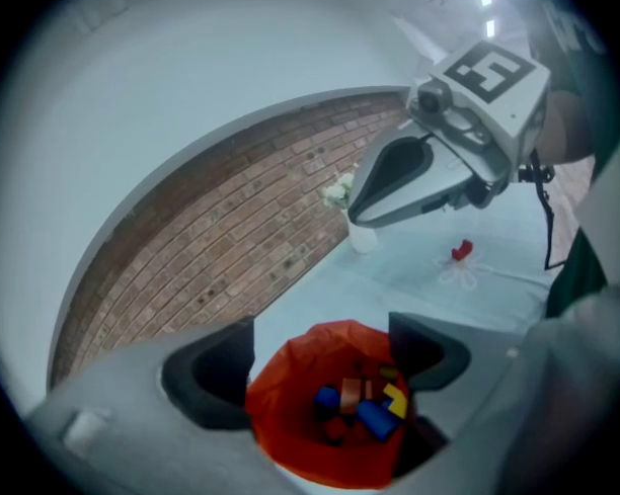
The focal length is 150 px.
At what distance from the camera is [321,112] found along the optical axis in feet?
2.097

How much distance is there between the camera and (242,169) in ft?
1.844

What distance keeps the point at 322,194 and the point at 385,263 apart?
1.447ft

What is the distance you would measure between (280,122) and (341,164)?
37.3 cm

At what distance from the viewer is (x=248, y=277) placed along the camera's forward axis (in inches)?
25.61

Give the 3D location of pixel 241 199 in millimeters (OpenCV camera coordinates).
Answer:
(-282, -194, 585)

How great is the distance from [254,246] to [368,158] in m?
0.595

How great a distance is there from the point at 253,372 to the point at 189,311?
1.306ft

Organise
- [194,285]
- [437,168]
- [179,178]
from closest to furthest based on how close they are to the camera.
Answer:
[437,168] → [179,178] → [194,285]

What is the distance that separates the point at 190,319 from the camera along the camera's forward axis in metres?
0.566

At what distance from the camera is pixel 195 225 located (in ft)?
1.730

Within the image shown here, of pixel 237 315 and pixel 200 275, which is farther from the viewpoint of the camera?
pixel 237 315

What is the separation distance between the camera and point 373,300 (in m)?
0.412

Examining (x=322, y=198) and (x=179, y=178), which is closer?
(x=179, y=178)

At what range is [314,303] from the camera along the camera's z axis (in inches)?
21.16

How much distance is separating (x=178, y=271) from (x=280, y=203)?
1.711 feet

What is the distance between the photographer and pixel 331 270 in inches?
25.06

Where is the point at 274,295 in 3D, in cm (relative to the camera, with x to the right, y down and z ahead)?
(-17.2, 22.9, 71.0)

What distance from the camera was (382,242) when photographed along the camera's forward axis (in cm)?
59.2

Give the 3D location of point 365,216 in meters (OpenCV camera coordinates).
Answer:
(0.047, -0.027, 0.124)

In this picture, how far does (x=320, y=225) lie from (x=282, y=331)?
501mm

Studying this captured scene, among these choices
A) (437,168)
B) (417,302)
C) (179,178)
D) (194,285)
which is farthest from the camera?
(194,285)
